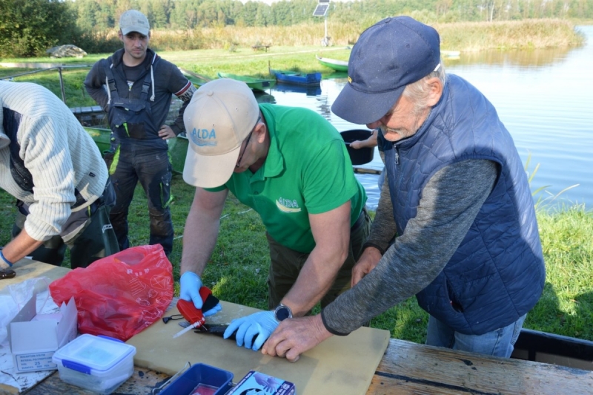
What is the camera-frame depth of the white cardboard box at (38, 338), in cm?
135.0
